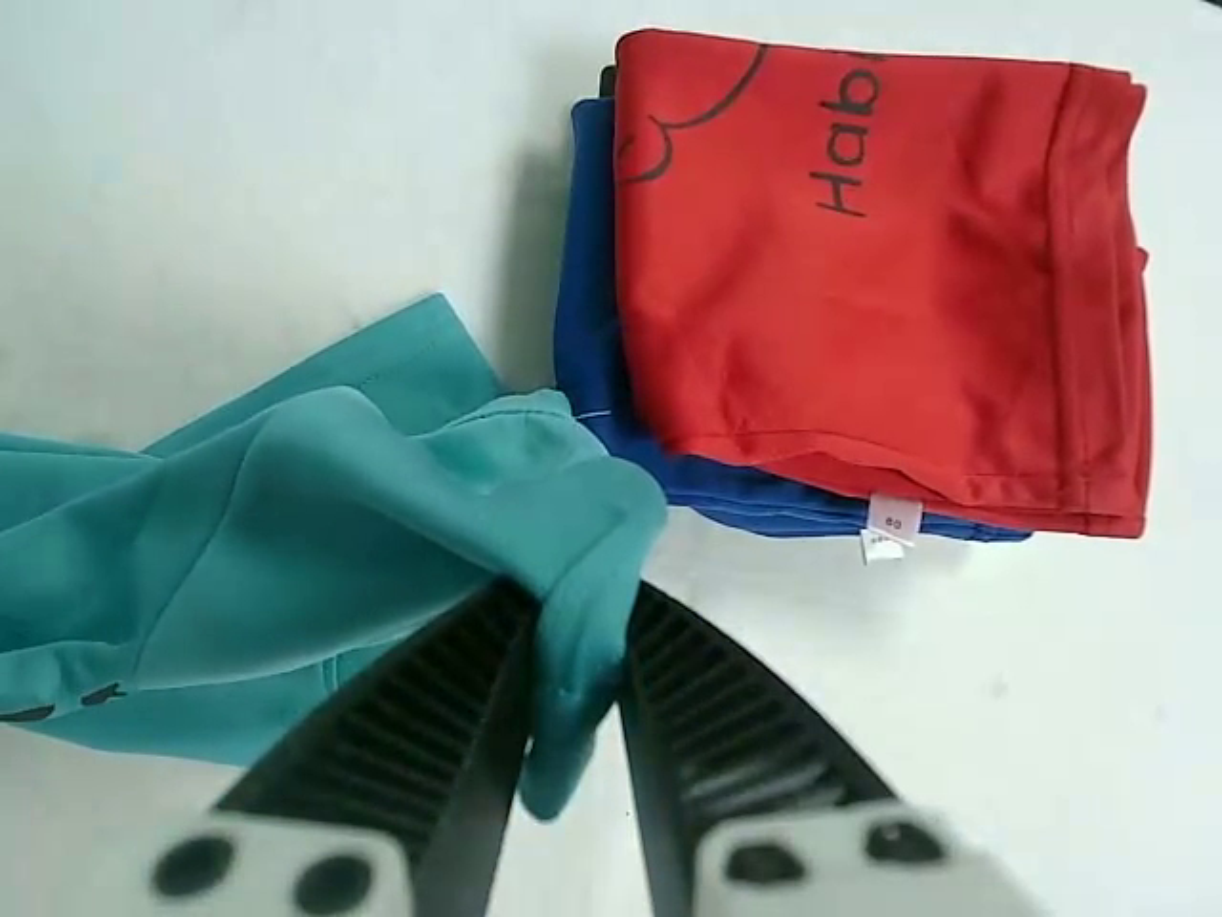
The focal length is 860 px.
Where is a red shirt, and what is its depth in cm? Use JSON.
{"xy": [879, 270], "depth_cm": 25.7}
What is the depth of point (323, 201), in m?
0.291
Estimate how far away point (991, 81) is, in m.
0.266
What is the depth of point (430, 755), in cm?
9.2
